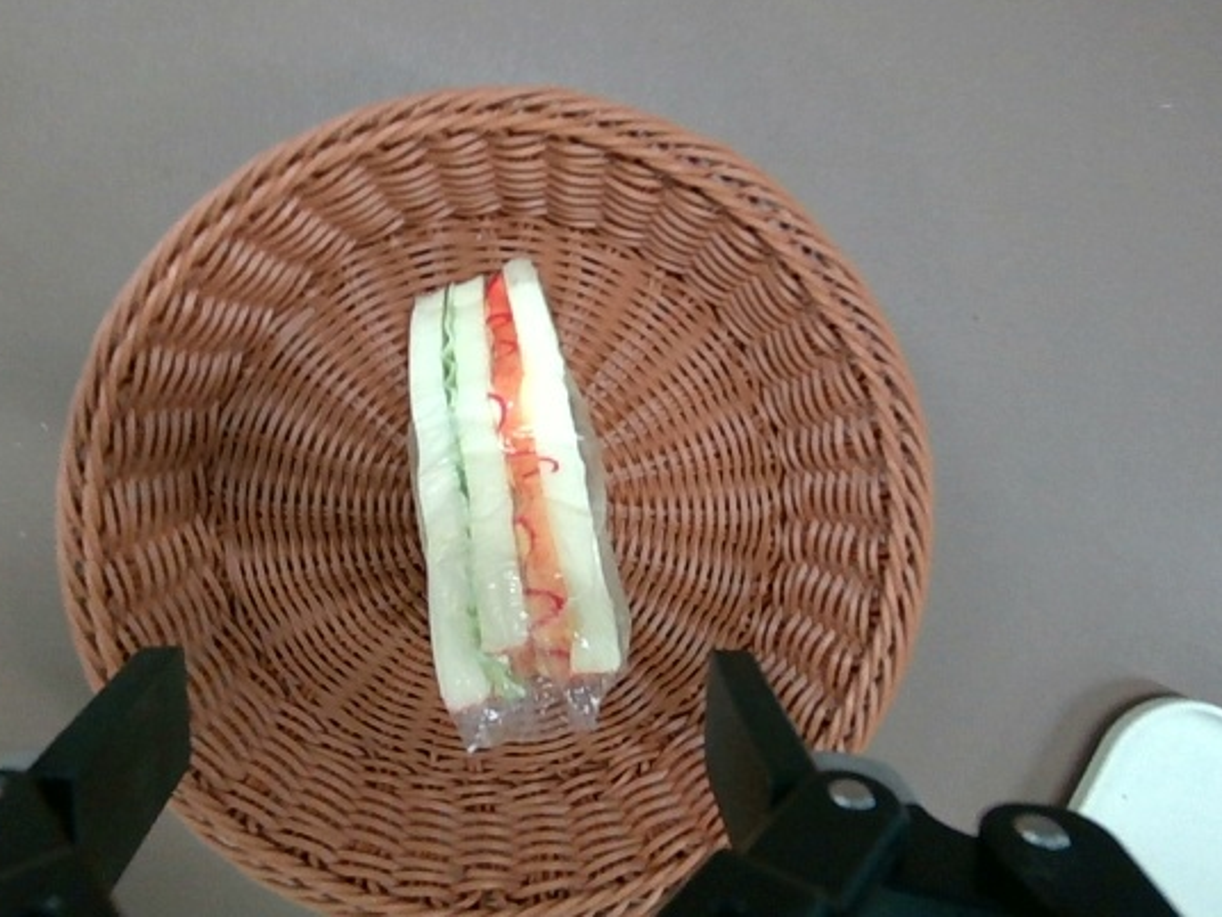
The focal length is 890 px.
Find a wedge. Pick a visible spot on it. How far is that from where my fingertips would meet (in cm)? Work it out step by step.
Where the fingertips would meet: pixel (453, 665), depth ≈ 16.3 cm
Wedge: pixel (500, 498), depth ≈ 24.8 cm
Forward = object depth − fingertip depth = 24.8 − 16.3 = 8.5 cm
Right of the fingertips ≈ 0.7 cm
Down from the fingertips ≈ -2.0 cm
Total distance = √(forward² + right² + down²) = √(8.5² + 0.7² + (-2.0)²) = 8.8 cm
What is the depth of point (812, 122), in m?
0.343
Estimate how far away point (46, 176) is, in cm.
33.4
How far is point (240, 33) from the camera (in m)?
0.333
